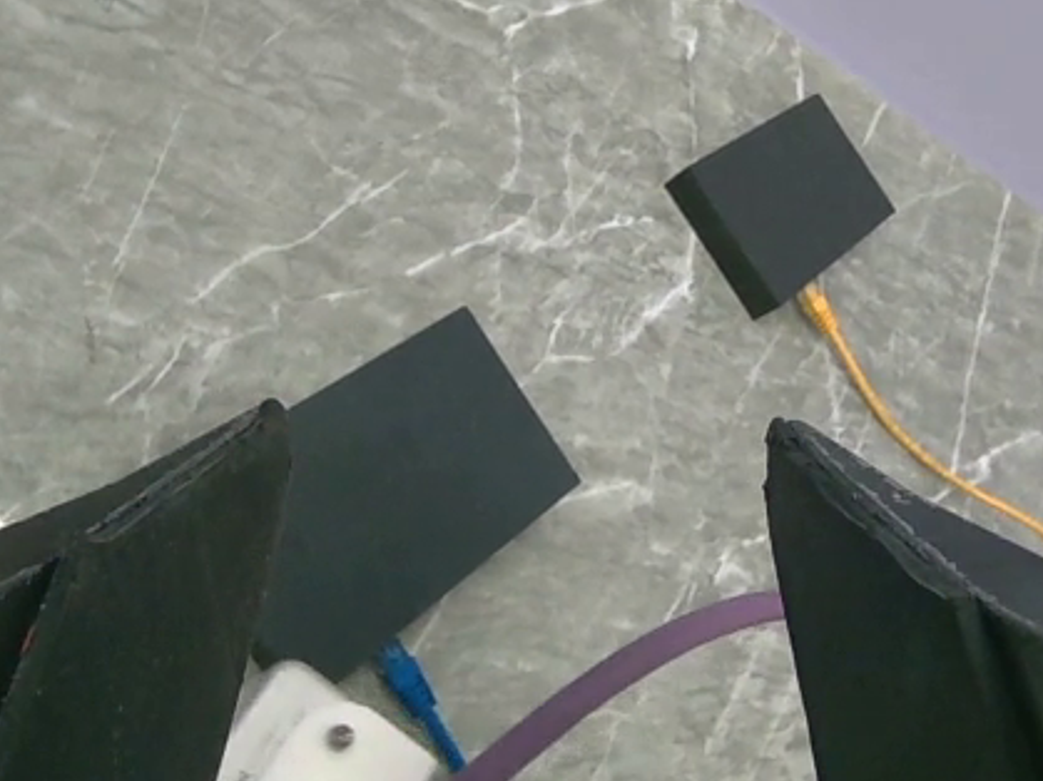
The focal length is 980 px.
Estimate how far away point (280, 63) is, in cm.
47.9
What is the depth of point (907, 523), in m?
0.100
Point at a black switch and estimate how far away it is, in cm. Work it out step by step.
Location: (785, 195)
Edges: (741, 138), (826, 267)
Span in pixels = √((826 − 741)² + (267 − 138)²) = 154 px
Real span ≈ 9.6 cm
Distance = focal length × real span ÷ span in pixels = 980 × 9.6 ÷ 154 = 61.1 cm
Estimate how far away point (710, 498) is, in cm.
52.6
